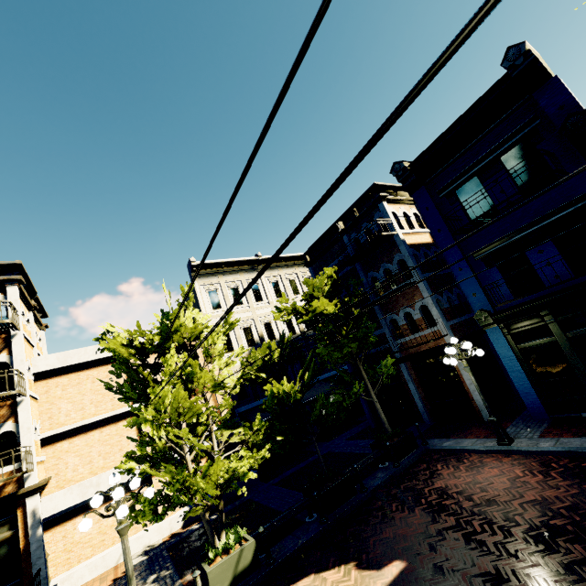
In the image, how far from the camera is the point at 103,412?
13719 millimetres

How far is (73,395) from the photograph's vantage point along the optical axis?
1345 centimetres

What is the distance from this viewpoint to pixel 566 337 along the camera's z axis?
31.8 feet

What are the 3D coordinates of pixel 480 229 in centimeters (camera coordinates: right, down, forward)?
(162, -55, 253)

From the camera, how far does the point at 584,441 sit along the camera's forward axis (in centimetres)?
812

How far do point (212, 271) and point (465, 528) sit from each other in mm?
17996

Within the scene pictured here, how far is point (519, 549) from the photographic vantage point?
564 cm

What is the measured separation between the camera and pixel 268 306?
21.4 metres

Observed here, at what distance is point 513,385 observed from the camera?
13.9 m

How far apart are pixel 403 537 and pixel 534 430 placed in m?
6.14

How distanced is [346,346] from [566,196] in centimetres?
868

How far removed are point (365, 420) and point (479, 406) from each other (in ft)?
29.7

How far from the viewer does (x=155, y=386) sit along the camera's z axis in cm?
842

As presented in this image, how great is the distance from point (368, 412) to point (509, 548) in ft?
40.1

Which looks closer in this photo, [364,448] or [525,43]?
[525,43]

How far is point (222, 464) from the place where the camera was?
812cm

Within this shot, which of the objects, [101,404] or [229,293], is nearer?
[101,404]

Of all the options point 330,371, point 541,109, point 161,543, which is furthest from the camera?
point 330,371

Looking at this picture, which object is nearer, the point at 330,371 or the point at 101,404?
the point at 101,404

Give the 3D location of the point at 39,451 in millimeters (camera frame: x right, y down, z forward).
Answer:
(-10213, 6409, 11820)

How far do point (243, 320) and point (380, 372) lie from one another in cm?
1043

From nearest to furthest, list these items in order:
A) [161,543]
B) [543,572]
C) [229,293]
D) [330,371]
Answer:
[543,572], [161,543], [229,293], [330,371]

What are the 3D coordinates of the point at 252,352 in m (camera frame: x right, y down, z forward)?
(-1.48, 2.18, 10.66)
